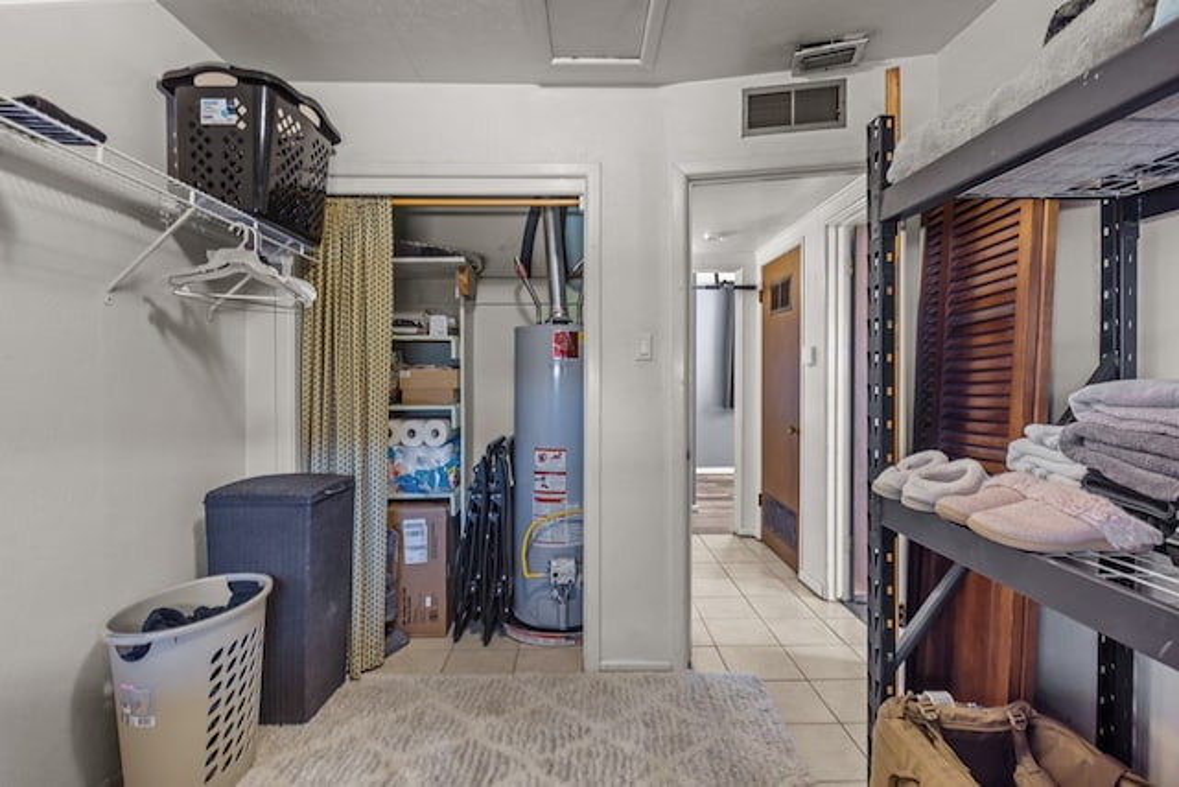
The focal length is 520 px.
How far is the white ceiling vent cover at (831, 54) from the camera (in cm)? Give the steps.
Edges: (792, 60), (866, 48)
Actual size across the view ≈ 26.1 cm
Size in pixels = sqrt((866 - 792)^2 + (60 - 48)^2) = 75 px
Distance from the camera = focal length * actual size / size in pixels = 520 * 26.1 / 75 = 181.0 cm
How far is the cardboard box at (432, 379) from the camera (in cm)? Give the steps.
Edges: (399, 377), (459, 377)
Actual size across the view ≈ 30.2 cm
Size in pixels = 459 - 399 = 60 px
Distance from the camera = focal length * actual size / size in pixels = 520 * 30.2 / 60 = 261.7 cm
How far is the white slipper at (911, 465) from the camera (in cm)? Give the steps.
Edges: (878, 496), (938, 450)
Actual size across the view ≈ 14.6 cm
Size in pixels = sqrt((938 - 878)^2 + (496 - 450)^2) = 76 px
Distance from the camera = focal length * actual size / size in pixels = 520 * 14.6 / 76 = 99.9 cm
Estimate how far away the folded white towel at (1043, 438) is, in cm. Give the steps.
Edges: (1023, 432), (1060, 437)
Actual size across the view ≈ 6.7 cm
Size in pixels = sqrt((1060 - 1023)^2 + (437 - 432)^2) = 37 px
Distance from the camera = focal length * actual size / size in pixels = 520 * 6.7 / 37 = 94.2 cm
